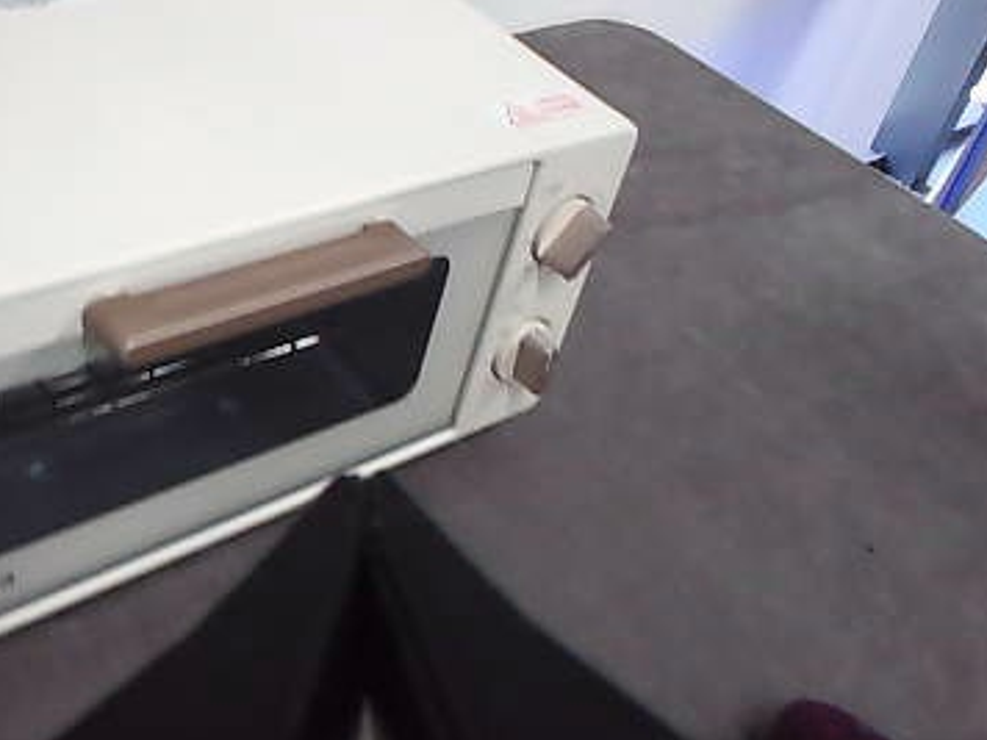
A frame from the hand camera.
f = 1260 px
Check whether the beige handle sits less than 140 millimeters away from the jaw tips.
No.

